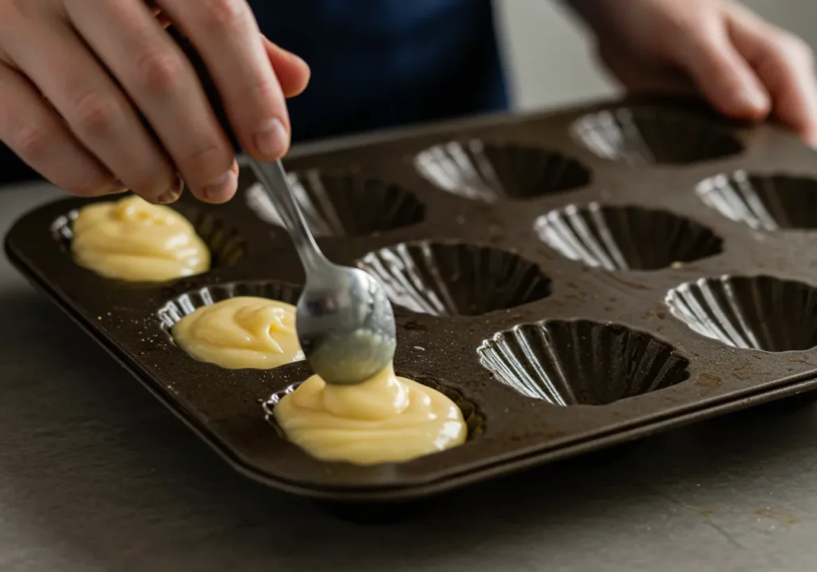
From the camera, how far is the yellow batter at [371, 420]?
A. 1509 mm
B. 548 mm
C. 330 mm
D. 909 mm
B
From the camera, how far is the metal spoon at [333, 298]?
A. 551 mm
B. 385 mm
A
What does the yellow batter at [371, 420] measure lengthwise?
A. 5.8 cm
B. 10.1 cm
A
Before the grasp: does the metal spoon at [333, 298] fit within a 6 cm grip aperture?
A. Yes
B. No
A
